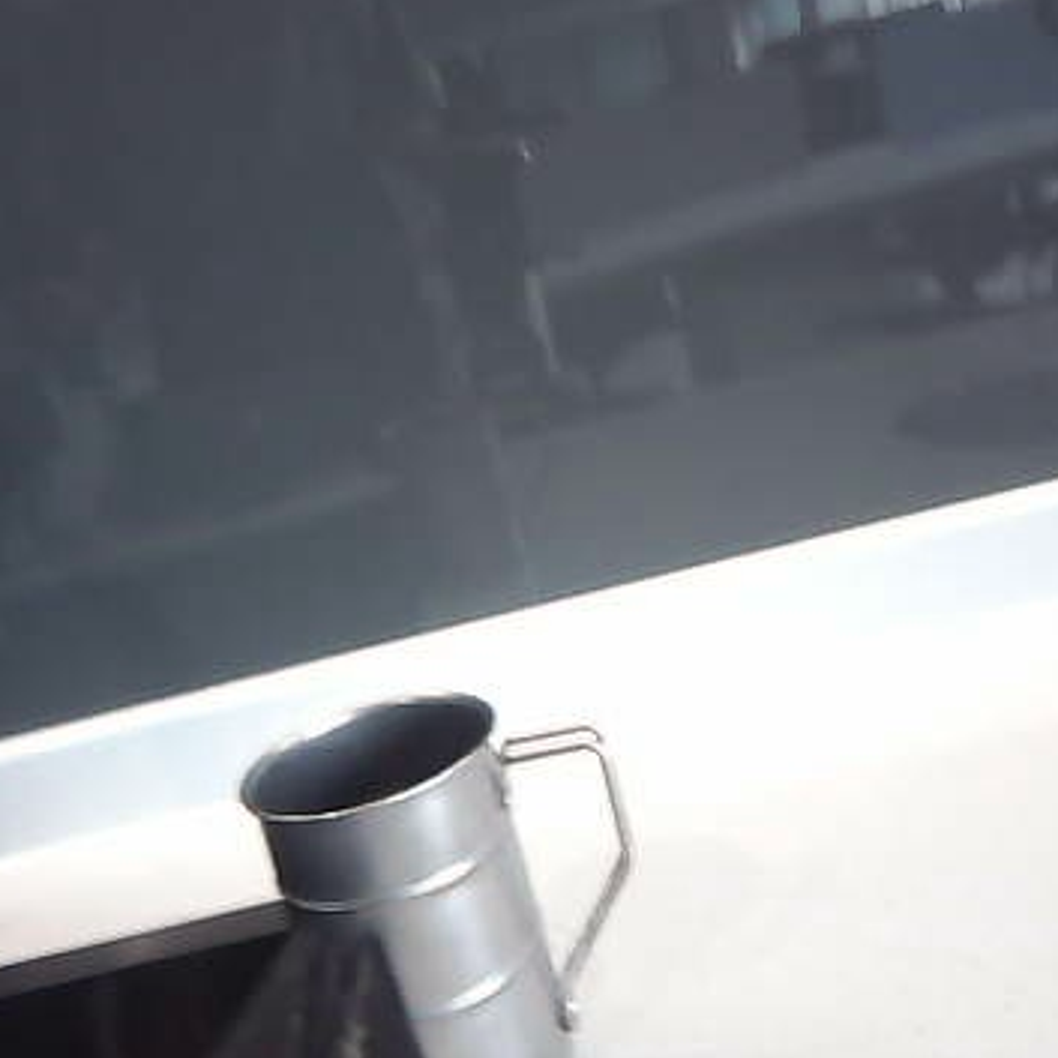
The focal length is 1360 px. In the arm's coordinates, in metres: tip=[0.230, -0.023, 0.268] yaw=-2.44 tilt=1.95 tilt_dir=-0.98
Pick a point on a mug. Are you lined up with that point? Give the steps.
Mug: pixel (382, 810)
Where the gripper would land, going straight down: below the image
Offset right in the image ≈ -0.039 m
Offset up in the image ≈ 0.245 m
Image right, in the arm's axes = (cos(yaw), sin(yaw)) = (cos(-2.44), sin(-2.44)) = (-0.764, -0.645)
Image up, in the arm's axes = (-sin(yaw), cos(yaw)) = (0.645, -0.764)
Move = offset right × image right + offset up × image up = -0.039 × (-0.764, -0.645) + 0.245 × (0.645, -0.764) = (0.188, -0.162) m
Goal = tip + move = (0.230, -0.023) + (0.188, -0.162) = (0.418, -0.185) m
Length of the move = √(0.188² + (-0.162)²) = 0.248 m
Lined up (within 0.02 m)? 0.248 ≥ 0.02, so no
